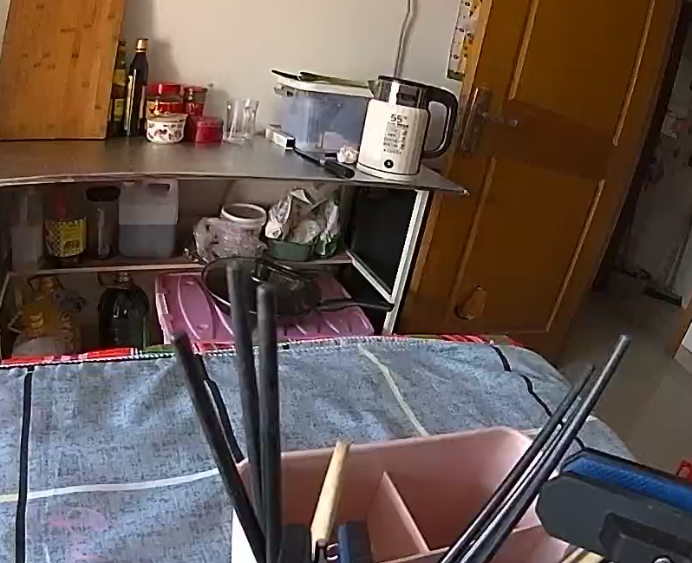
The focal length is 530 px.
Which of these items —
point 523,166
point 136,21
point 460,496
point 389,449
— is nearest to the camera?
point 389,449

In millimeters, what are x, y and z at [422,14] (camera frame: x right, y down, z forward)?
(242, -856, 1527)

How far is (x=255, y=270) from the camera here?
1.303 metres

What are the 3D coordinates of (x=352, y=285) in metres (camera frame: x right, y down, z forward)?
(0.019, 0.013, 1.574)

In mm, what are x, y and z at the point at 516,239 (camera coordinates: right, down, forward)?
(528, -145, 1615)

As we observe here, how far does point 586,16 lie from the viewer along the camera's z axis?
1.322 meters

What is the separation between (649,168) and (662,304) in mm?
1016

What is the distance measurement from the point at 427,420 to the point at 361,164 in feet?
2.864

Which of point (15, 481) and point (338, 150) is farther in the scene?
point (338, 150)

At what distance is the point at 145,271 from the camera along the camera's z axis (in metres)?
1.400

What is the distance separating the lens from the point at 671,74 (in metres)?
2.641

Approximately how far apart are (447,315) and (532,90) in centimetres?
73.4

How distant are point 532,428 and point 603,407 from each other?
1.687 m

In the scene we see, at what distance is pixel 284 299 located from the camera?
1.294m

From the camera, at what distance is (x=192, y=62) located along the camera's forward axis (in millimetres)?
1329

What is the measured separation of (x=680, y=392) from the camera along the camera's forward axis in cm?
223.1

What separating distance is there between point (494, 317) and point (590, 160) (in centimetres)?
62.7

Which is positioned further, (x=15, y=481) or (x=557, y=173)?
(x=557, y=173)

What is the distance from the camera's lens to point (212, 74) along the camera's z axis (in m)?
1.366

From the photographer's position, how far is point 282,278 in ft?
4.348

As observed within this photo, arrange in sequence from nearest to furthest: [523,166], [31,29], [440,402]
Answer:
[440,402] < [31,29] < [523,166]

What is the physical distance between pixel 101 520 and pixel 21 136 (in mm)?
1208

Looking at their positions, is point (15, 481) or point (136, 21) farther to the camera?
point (136, 21)
